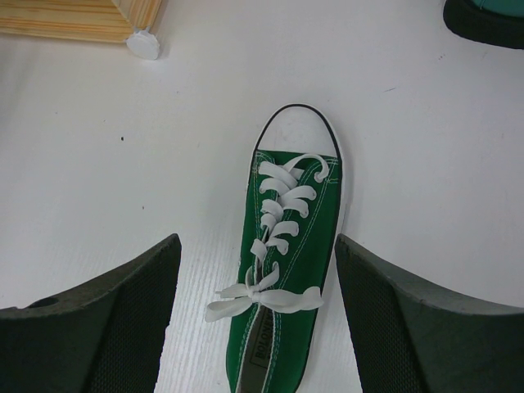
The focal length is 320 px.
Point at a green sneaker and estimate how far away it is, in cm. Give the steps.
Position in the image: (295, 206)
Edges: (242, 241), (328, 265)
Size in the image = √((328 − 242)² + (265 − 241)²) = 89 px
True size ≈ 7.3 cm
Distance = focal length × true size / size in the image = 320 × 7.3 / 89 = 26.2 cm
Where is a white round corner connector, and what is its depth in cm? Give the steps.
Position in the image: (142, 42)
Edges: (137, 55), (151, 33)
Size in the image = √((151 − 137)² + (55 − 33)²) = 26 px
True size ≈ 3.1 cm
Distance = focal length × true size / size in the image = 320 × 3.1 / 26 = 38.2 cm
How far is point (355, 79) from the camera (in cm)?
33.3
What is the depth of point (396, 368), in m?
0.082
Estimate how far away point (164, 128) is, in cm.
35.3
